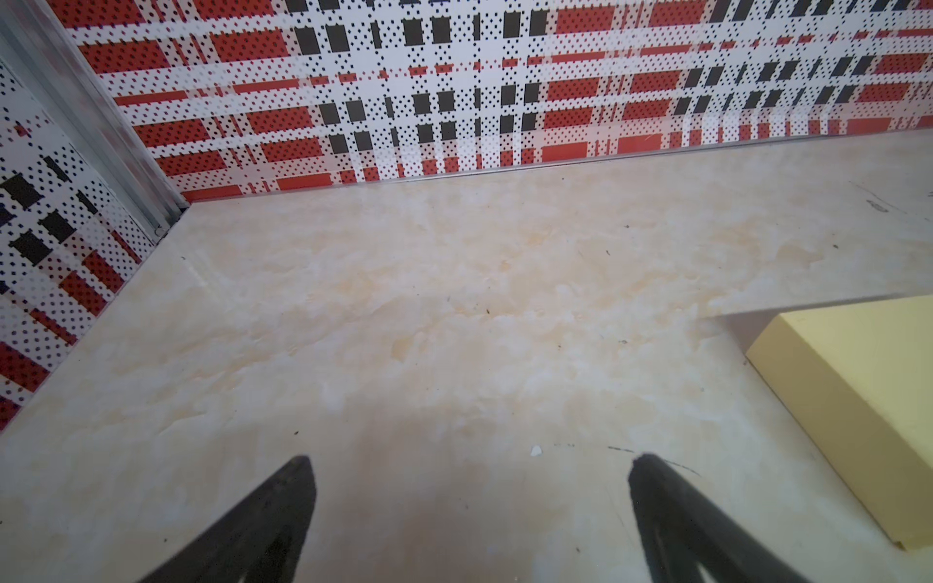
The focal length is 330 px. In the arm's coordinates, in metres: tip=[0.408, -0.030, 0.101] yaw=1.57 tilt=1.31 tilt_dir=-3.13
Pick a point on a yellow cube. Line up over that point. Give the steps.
Yellow cube: at (843, 361)
Spot straight below the gripper: (481, 559)
Offset right in the picture ≈ 0.198 m
Offset up in the picture ≈ 0.068 m
Picture right, in the arm's axes = (cos(yaw), sin(yaw)) = (cos(1.57), sin(1.57)) = (0.001, 1.000)
Picture up, in the arm's axes = (-sin(yaw), cos(yaw)) = (-1.000, 0.001)
Move = offset right × picture right + offset up × picture up = 0.198 × (0.001, 1.000) + 0.068 × (-1.000, 0.001) = (-0.068, 0.198) m
Goal = tip + move = (0.408, -0.030) + (-0.068, 0.198) = (0.340, 0.168) m
Distance to move = √((-0.068)² + 0.198²) = 0.209 m
Lined up before the move (within 0.02 m)? 0.209 ≥ 0.02, so no
